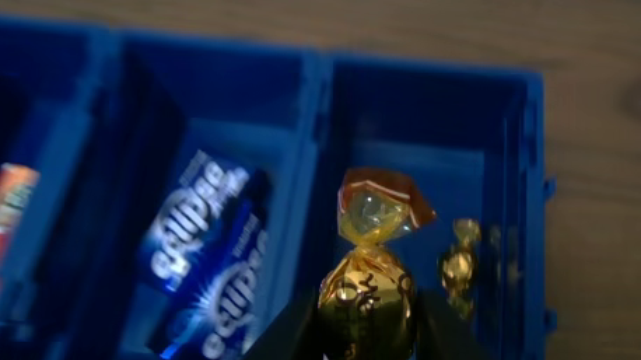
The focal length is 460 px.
Input: If a depth image from this camera shows near things brighter, would the small gold candy at pixel (459,261) appear darker than the round gold foil-wrapped candy at pixel (367,297)?
Output: Yes.
Input: If the image were mistakenly rotated a full 360 degrees, which side of centre would the small gold candy at pixel (459,261) land on, left or right?
Output: Right.
